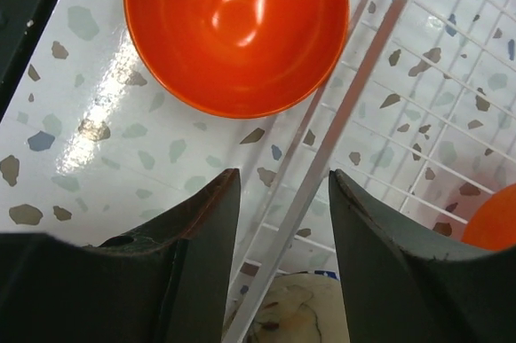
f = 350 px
The plain orange bowl seen at (236, 1) sits, compared with the dish rack seen at (437, 110), to the left in the photo.
The way the dish rack seen at (437, 110) must go, vertically in the frame, to land at the plain orange bowl seen at (236, 1) is up.
